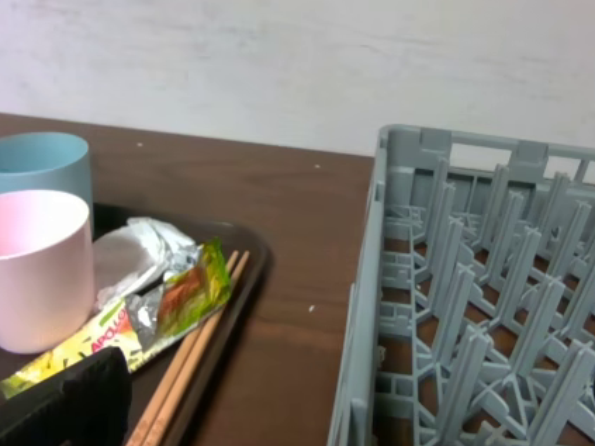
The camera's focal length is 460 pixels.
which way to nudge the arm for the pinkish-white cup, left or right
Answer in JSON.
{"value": "left"}
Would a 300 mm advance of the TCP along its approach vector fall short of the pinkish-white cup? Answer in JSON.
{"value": false}
